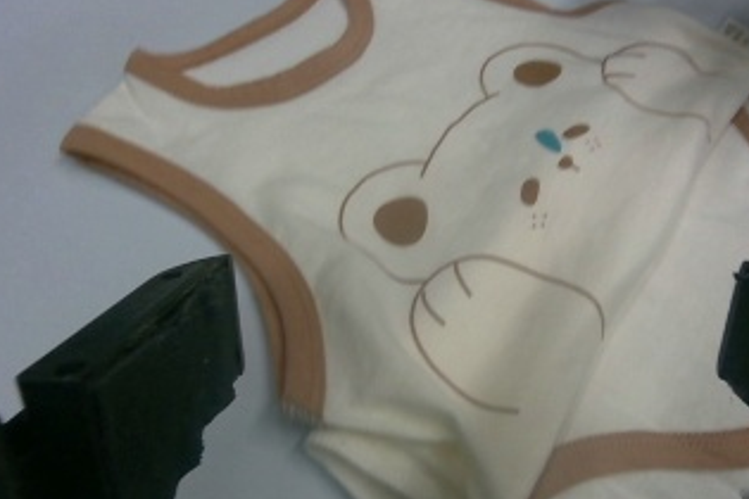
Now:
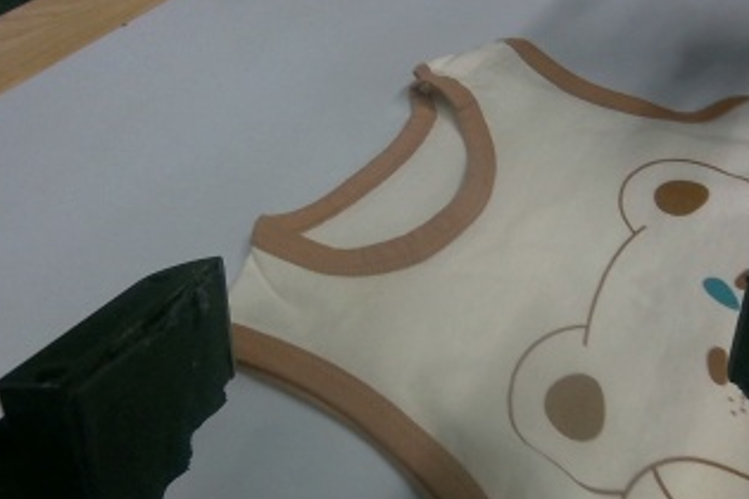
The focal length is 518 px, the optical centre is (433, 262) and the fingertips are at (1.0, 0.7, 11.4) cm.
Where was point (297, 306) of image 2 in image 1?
[160, 124]
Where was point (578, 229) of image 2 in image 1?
[437, 90]
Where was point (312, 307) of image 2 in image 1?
[175, 127]
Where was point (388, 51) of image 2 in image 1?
out of view
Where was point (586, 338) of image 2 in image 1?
[423, 171]
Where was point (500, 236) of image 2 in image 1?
[363, 88]
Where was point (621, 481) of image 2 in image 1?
[426, 273]
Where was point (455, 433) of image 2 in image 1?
[287, 231]
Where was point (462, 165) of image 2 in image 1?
[340, 31]
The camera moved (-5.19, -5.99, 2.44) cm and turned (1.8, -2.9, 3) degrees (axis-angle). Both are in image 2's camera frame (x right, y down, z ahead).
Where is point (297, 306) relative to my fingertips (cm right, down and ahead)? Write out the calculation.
Same point in image 1: (160, 124)
Lens distortion: small
Corrected for the turn = (160, 124) rotated by (-1.8, 2.9, -3) degrees = (188, 158)
Shift in y = 158 - 306 = -148 px
Pixels from centre = 158 - 262 = -104 px
Depth = (focal length * move down - pixels from centre * move ahead) / shift = (518 * (-5.99) - (-104) * 2.44) / (-148) = (-3102.82 - (-253.76)) / (-148) = -2849.06 / (-148) = 19.3 cm
Right of the camera = (x - centre x) * depth / focal length = (297 - 433) * 19.3 / 518 = -5.1 cm
Down from the camera = (y - centre y) * depth / focal length = (306 - 262) * 19.3 / 518 = 1.6 cm
From the fingertips = (right, down, depth) - fingertips = (-5.1, 1.6, 19.3) - (1.0, 0.7, 11.4) = (-6.1, 0.9, 7.9) cm
Between the fingers? no
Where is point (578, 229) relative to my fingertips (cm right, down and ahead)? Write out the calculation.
Same point in image 1: (437, 90)
Lens distortion: small
Corrected for the turn = (437, 90) rotated by (-1.8, 2.9, -3) degrees = (455, 107)
Shift in x = 455 - 578 = -123 px
Pixels from centre = 455 - 433 = 22 px
Depth = (focal length * move right - pixels from centre * move ahead) / shift = (518 * (-5.19) - 22 * 2.44) / (-123) = (-2688.42 - 53.68) / (-123) = -2742.1 / (-123) = 22.3 cm
Right of the camera = (x - centre x) * depth / focal length = (578 - 433) * 22.3 / 518 = 6.2 cm
Down from the camera = (y - centre y) * depth / focal length = (229 - 262) * 22.3 / 518 = -1.4 cm
From the fingertips = (right, down, depth) - fingertips = (6.2, -1.4, 22.3) - (1.0, 0.7, 11.4) = (5.2, -2.1, 10.9) cm
Between the fingers? no
